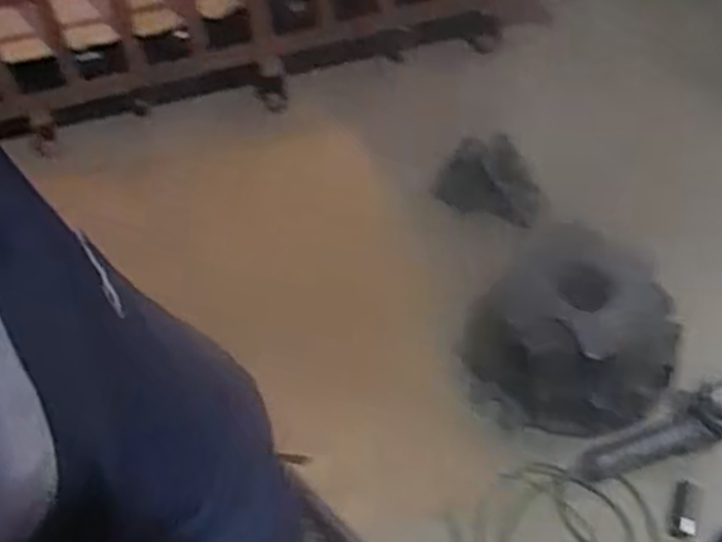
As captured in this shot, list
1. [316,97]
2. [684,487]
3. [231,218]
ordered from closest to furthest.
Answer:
[684,487], [231,218], [316,97]

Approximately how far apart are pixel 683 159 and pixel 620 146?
0.136 meters

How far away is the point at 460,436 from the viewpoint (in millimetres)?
1473

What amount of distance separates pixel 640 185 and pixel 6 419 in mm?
1850

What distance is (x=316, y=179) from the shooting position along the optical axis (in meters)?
1.921

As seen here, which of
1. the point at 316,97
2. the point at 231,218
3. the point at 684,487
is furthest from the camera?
the point at 316,97

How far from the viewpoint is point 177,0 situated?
190.8 cm

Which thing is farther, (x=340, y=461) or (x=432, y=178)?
(x=432, y=178)

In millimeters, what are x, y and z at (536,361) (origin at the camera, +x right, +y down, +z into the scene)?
(291, 150, 1473)

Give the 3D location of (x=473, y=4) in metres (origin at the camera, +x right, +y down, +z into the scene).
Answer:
(0.256, -0.609, 2.016)

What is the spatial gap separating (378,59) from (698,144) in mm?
739

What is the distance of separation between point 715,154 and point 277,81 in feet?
3.251

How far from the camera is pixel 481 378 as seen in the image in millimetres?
1504

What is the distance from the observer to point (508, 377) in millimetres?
1484

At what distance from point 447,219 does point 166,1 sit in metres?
0.789

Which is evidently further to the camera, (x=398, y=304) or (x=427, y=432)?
(x=398, y=304)

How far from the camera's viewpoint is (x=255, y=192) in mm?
1907

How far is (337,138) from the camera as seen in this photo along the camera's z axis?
6.598 ft

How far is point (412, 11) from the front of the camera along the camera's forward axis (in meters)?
2.032

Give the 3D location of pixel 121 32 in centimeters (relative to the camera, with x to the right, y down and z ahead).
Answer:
(-53.9, -53.8, 195.4)

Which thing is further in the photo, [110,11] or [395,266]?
[110,11]

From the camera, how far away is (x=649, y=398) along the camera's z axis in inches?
56.06

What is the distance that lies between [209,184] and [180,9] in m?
0.389
